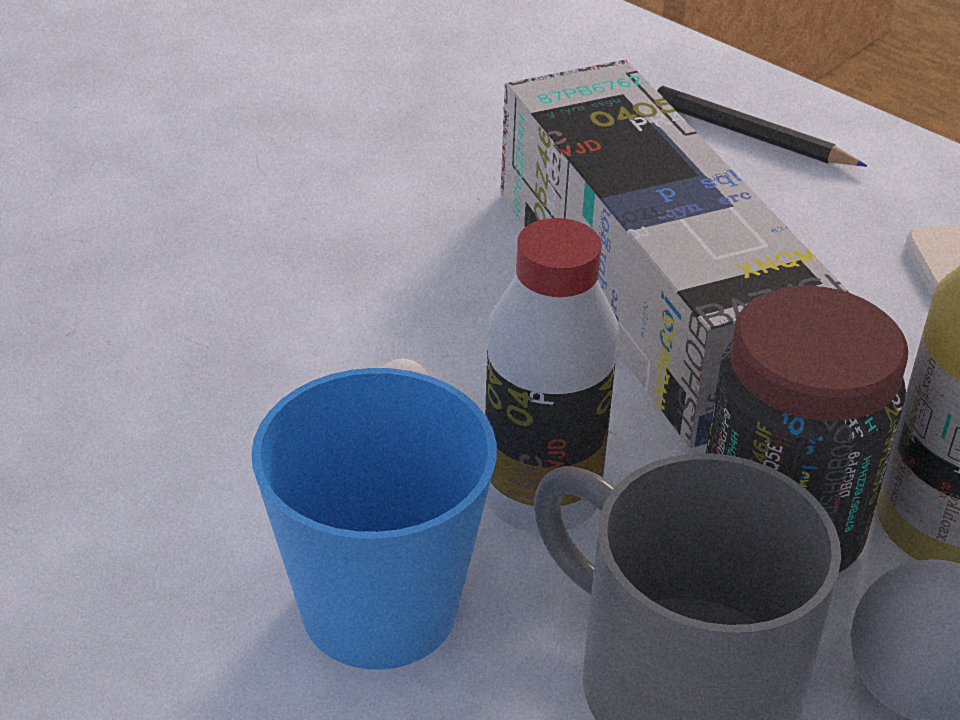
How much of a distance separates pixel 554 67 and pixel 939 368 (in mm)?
395

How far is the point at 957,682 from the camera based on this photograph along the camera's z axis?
20.02 inches

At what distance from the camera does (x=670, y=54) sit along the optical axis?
900mm

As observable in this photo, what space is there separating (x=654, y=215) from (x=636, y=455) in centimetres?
10.4

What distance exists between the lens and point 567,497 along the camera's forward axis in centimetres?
59.7

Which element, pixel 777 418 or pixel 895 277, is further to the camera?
pixel 895 277

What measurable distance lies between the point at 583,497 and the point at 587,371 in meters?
0.048

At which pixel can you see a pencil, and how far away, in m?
[757, 128], 0.825 m

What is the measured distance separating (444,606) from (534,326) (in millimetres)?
105

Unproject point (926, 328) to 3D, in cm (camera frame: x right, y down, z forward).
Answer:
(16.3, -1.2, 56.1)

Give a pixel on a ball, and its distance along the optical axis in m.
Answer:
(912, 639), 0.512 m

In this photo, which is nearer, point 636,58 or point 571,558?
point 571,558

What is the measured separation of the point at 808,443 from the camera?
53.7 cm

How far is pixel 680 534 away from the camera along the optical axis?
1.825ft

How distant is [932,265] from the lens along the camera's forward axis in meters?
0.735

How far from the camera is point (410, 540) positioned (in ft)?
1.630

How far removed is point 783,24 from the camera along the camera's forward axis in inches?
85.78

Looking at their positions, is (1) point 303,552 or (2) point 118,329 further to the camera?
(2) point 118,329

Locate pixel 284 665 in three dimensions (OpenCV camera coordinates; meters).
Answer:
(-0.071, 0.111, 0.556)
